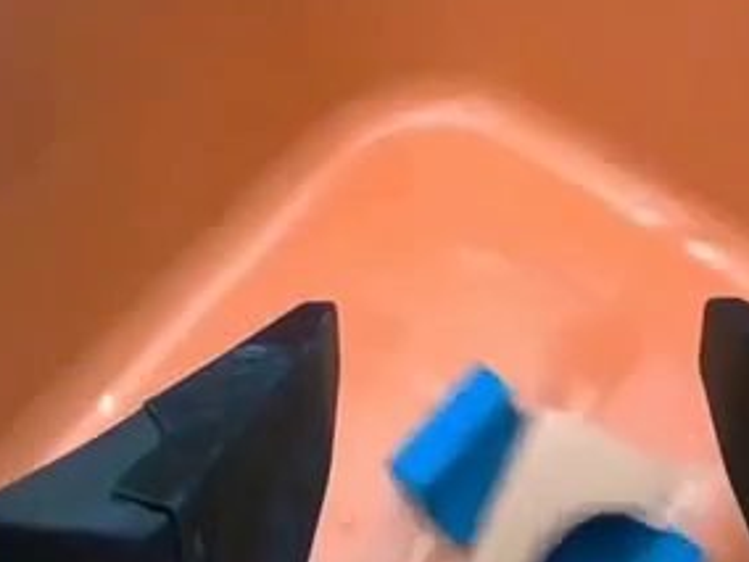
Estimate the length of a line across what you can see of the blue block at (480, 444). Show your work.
Actual span ≈ 2.9 cm
Edges: (421, 511), (515, 407)
Span in pixels = √((515 − 421)² + (511 − 407)²) = 140 px
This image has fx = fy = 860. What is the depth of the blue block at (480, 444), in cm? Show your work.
Distance from the camera = focal length × actual span ÷ span in pixels = 860 × 2.9 ÷ 140 = 17.8 cm
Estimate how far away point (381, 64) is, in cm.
25.7
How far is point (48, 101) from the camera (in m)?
0.183
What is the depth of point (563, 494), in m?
0.167
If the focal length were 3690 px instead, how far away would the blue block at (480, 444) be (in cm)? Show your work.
Distance from the camera = focal length × actual span ÷ span in pixels = 3690 × 2.9 ÷ 140 = 76.4 cm
